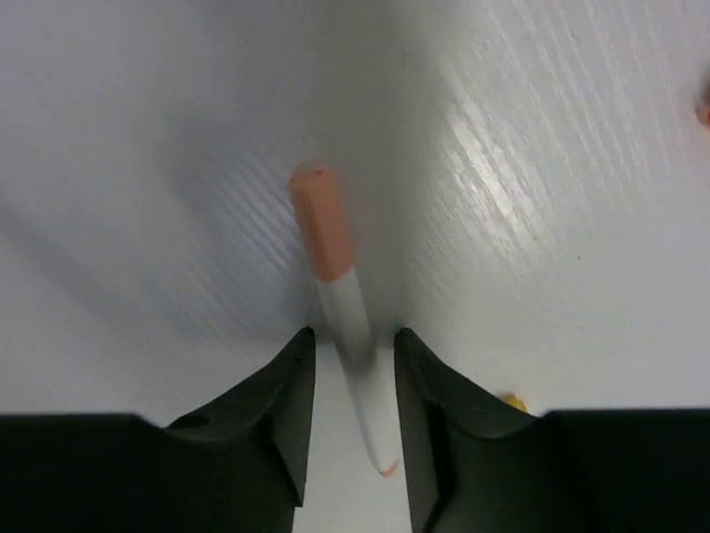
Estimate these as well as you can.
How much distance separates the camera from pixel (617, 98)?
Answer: Maybe 10.9 cm.
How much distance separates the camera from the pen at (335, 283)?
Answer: Maybe 13.5 cm.
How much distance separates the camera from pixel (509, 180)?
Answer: Maybe 12.0 cm.
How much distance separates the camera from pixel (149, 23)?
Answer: Maybe 10.4 cm.
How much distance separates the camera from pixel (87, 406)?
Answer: Maybe 16.8 cm.
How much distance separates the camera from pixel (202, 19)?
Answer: Maybe 10.3 cm.
